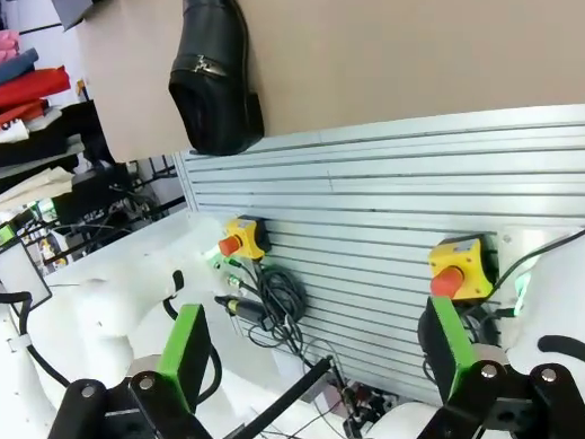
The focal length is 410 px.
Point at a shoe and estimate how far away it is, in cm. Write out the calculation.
Location: (218, 106)
Endpoints: (172, 67), (247, 54)
Size in the image = sqrt((247 - 172)^2 + (67 - 54)^2) = 76 px
Real size ≈ 10.0 cm
Depth = focal length * real size / size in the image = 410 * 10.0 / 76 = 53.9 cm
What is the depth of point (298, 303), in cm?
88.1
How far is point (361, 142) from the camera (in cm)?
64.6
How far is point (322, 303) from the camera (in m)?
0.866
